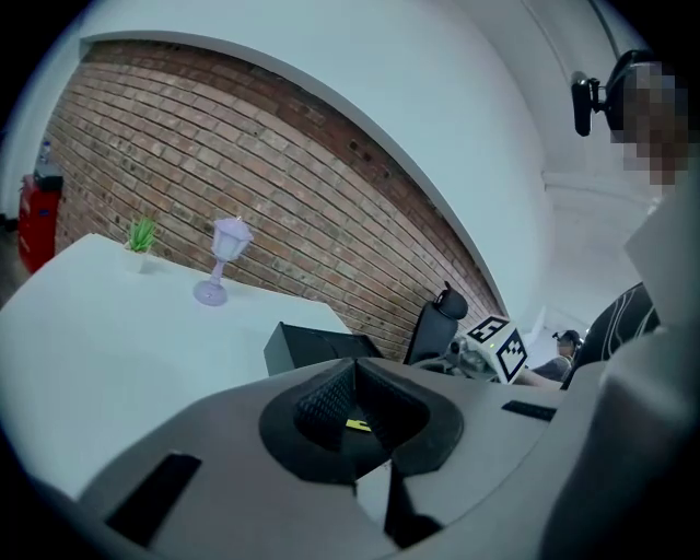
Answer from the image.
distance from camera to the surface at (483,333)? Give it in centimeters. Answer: 18.8 cm.
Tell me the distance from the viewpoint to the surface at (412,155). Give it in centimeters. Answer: 52.6 cm.
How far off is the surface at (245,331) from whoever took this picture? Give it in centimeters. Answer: 29.2 cm.
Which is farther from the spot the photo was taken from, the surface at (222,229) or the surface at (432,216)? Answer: The surface at (432,216).
